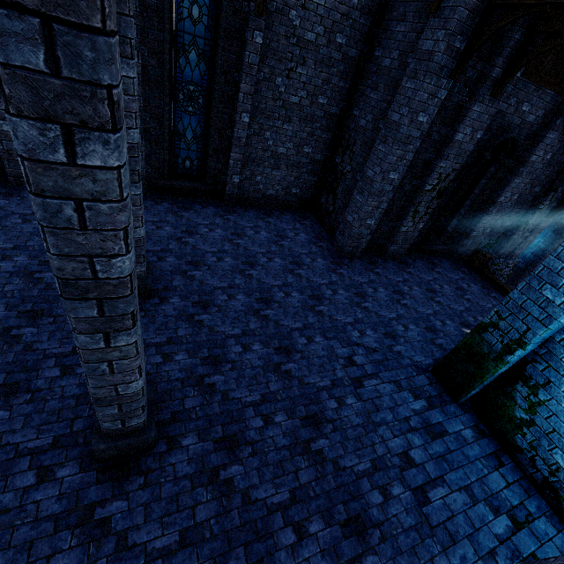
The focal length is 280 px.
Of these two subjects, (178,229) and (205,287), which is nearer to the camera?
(205,287)

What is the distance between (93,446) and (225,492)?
181 centimetres

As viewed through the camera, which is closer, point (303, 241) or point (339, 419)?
point (339, 419)

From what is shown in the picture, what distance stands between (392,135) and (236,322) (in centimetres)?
631

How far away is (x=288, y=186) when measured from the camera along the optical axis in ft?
35.7

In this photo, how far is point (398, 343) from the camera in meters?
7.10

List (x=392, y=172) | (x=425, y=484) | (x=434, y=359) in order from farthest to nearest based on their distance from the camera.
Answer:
(x=392, y=172), (x=434, y=359), (x=425, y=484)

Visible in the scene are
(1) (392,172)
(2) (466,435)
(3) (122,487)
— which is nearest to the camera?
(3) (122,487)

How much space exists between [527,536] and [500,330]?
3.22 meters

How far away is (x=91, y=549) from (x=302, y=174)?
1077 centimetres

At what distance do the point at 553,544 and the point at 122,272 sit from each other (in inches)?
289

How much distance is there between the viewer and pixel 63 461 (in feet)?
12.1

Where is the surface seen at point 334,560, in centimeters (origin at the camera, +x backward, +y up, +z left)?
(-363, -360, -68)

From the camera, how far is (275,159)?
32.7ft

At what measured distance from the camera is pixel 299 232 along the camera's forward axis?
33.6 feet

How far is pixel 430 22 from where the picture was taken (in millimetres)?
6383

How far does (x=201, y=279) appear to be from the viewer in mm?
6996

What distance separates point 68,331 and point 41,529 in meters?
2.89

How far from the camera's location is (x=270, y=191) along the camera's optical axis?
423 inches

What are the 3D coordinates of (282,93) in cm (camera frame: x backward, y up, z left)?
(-869, 580, -1)

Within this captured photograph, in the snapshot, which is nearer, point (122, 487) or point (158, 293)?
point (122, 487)

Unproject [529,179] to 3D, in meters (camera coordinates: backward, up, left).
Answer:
(-10.17, 3.70, -8.92)

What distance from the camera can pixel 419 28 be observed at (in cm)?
696
